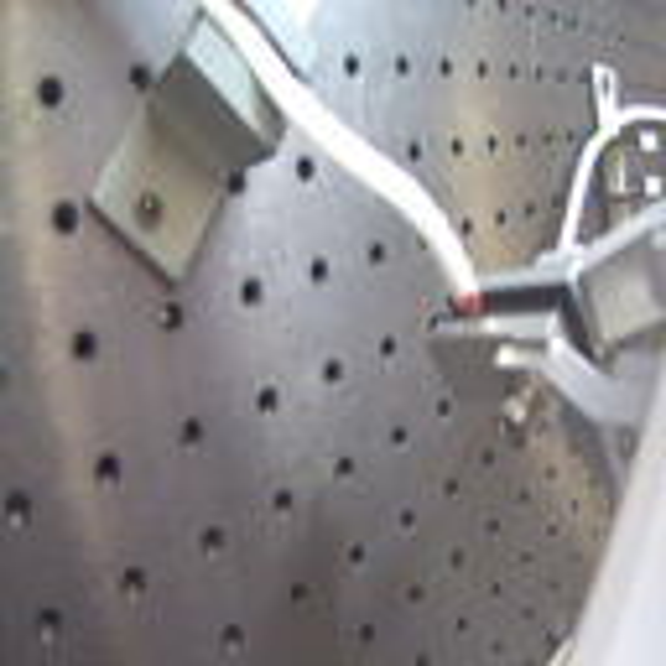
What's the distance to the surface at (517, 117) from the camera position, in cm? 23.7 centimetres
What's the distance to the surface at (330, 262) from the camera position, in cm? 17.4 centimetres
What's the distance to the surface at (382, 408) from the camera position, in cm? 18.8 centimetres
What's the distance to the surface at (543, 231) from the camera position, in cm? 25.0 centimetres
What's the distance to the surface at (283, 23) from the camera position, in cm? 12.9 centimetres
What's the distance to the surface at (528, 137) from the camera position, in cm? 24.2 centimetres
